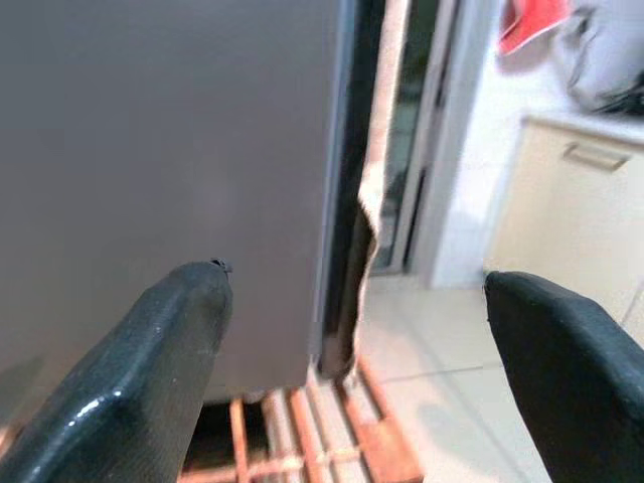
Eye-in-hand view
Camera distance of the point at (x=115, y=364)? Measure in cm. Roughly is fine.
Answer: Depth: 6cm.
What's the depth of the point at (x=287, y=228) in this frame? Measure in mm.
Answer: The depth is 273mm.
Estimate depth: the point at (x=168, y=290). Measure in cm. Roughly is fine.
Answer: It's 8cm away.
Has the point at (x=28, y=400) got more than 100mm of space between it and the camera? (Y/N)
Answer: Y.
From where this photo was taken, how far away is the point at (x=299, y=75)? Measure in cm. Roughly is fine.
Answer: 23cm.
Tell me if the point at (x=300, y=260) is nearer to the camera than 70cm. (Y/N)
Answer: Y.
